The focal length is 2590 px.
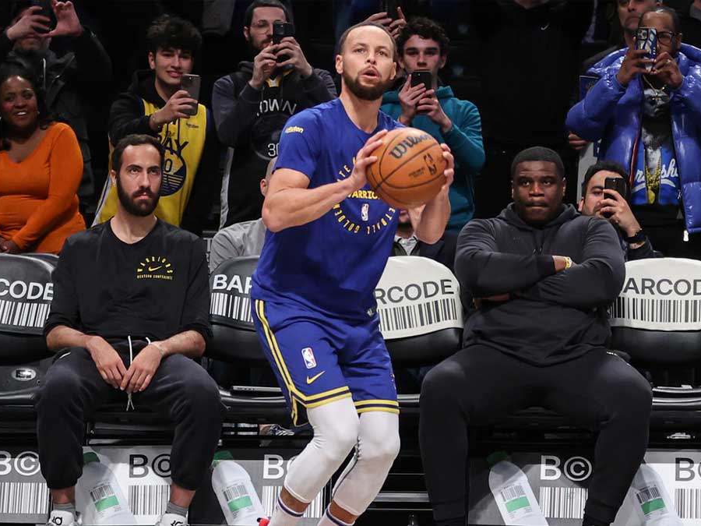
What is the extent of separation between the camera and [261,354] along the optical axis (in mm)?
13623

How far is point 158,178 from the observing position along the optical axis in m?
13.6

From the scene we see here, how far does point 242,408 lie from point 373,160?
3381 millimetres

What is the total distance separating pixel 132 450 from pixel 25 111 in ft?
12.9

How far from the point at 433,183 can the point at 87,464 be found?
3.48 meters

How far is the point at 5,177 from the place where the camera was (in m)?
16.0

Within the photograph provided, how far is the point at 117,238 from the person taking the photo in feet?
43.9

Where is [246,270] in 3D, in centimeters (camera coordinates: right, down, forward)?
(-56, 4, 1395)

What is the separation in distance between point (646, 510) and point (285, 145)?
3092 millimetres

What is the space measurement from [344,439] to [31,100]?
6.42 m

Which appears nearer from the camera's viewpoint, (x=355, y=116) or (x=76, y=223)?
(x=355, y=116)

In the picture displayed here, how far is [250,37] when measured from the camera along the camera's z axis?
1672 cm

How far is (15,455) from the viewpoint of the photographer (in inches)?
505

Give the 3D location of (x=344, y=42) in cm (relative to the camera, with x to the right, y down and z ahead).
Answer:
(-2, -90, 1059)

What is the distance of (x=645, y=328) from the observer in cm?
1334

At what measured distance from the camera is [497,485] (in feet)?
40.7

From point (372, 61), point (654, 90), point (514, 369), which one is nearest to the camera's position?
point (372, 61)

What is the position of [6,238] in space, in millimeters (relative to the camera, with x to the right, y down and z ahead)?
(-2107, -153, 15842)

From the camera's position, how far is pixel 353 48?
1042 cm

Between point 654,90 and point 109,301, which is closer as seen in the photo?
point 109,301

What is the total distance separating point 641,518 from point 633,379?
2.69 feet

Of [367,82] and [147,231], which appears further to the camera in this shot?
[147,231]

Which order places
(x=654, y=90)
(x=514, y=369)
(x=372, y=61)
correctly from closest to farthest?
(x=372, y=61) < (x=514, y=369) < (x=654, y=90)
